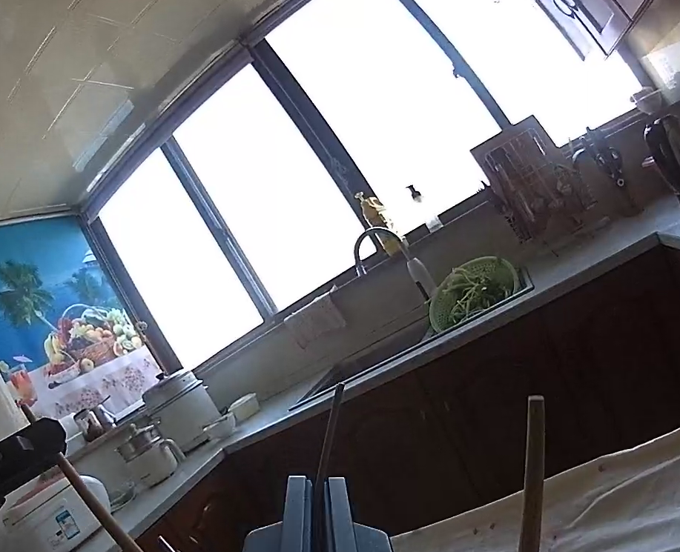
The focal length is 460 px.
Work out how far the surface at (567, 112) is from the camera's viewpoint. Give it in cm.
154.3 centimetres
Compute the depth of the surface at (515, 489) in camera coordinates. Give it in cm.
109.8 centimetres
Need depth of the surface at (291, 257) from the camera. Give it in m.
2.064 metres
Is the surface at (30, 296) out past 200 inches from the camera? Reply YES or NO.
NO
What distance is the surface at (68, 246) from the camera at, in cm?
216.1 centimetres
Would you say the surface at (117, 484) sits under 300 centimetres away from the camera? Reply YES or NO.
YES
